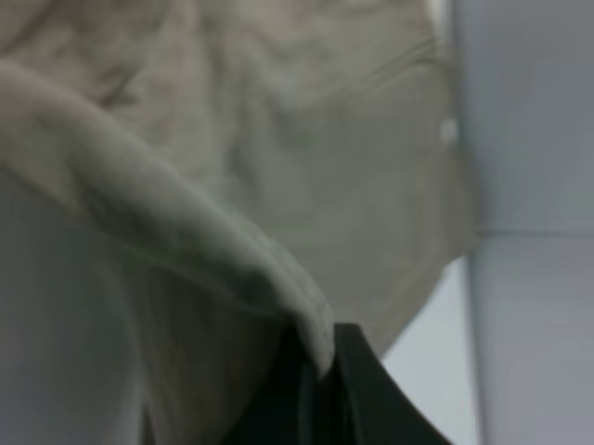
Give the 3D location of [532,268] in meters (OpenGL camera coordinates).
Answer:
(0.205, -0.037, -0.490)

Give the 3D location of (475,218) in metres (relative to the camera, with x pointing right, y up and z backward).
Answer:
(0.164, 0.007, -0.512)

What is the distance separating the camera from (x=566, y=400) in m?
0.50

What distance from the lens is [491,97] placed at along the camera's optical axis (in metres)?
0.47

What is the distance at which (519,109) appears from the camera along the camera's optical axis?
453 mm

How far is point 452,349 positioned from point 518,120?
21.0 cm

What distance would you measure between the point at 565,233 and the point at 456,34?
18.8 centimetres

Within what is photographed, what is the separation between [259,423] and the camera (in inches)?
3.20

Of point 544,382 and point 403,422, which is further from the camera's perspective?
point 544,382

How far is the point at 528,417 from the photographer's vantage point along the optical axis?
53.0 centimetres

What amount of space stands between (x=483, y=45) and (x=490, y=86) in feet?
0.11

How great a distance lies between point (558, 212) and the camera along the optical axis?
17.82 inches

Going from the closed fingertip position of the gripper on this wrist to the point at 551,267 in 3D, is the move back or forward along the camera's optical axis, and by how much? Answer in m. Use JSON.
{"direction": "forward", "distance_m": 0.357}

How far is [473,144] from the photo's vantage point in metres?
0.49

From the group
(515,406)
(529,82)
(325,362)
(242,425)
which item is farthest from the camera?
(515,406)

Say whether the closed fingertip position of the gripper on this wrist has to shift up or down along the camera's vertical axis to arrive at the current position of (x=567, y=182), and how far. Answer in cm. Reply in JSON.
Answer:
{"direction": "up", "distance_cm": 6.5}

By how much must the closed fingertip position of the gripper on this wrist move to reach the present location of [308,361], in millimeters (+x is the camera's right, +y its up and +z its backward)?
(-2, 6, 19)

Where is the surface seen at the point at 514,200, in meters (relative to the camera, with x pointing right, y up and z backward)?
(0.186, 0.022, -0.479)

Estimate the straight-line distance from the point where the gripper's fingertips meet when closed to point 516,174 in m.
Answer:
0.40

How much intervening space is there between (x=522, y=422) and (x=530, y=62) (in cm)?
33.0

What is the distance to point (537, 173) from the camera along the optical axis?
45.5 cm

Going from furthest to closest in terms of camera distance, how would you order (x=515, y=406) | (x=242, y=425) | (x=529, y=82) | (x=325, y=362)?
(x=515, y=406), (x=529, y=82), (x=325, y=362), (x=242, y=425)

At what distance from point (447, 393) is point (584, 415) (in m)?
0.12

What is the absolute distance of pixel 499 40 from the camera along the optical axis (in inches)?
17.82

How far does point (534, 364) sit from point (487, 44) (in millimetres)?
286

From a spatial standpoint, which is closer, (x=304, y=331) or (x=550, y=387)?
(x=304, y=331)

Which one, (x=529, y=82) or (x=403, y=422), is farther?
(x=529, y=82)
